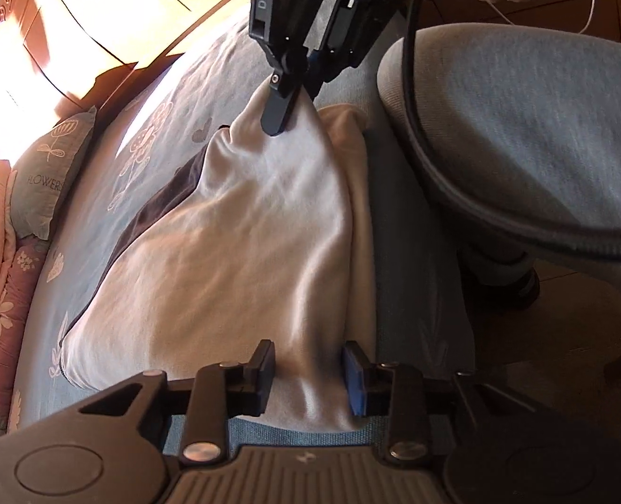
[request] Compute the depth of the soft cream garment at (233,250) in camera coordinates. Round it.
[reply] Relative to the camera, the soft cream garment at (233,250) sits at a depth of 21 cm.
[request] What is the distance between the camera and the pillow at (43,179)? Round it.
[reply] The estimated depth of the pillow at (43,179) from the camera is 76 cm.
[request] Tell me if the spot at (164,82) is farther away than the spot at (219,247). Yes or no?
[reply] yes
[request] Which is more close to camera, the spot at (80,321) or the spot at (96,153)?
[reply] In the comparison between the spot at (80,321) and the spot at (96,153), the closer to the camera is the spot at (80,321).
[request] I need to know if the spot at (296,455) is closer than 9 cm to the camera. Yes or no?
[reply] yes
[request] I'm trying to figure out if the spot at (7,215) or the spot at (61,276) is closer to the camera. Which?
[reply] In this photo, of the spot at (7,215) and the spot at (61,276), the one closer to the camera is the spot at (61,276).
